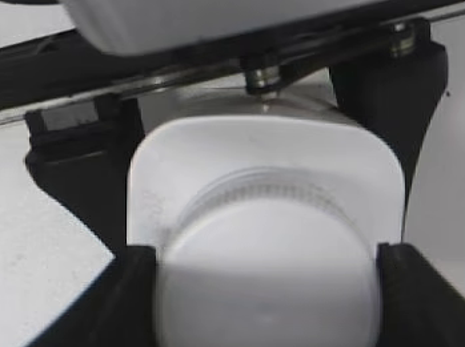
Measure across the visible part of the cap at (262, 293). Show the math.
Actual span ≈ 3.5 cm
Endpoints: (156, 293), (377, 293)
Apparent span = 377 - 156 = 221 px
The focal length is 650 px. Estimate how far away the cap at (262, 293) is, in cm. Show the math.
Distance = focal length · actual span / apparent span = 650 · 3.5 / 221 = 10.3 cm
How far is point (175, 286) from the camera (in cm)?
10.4
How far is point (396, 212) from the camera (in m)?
0.133
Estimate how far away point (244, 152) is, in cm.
12.8
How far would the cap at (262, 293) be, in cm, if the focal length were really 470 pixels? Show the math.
Distance = focal length · actual span / apparent span = 470 · 3.5 / 221 = 7.4 cm
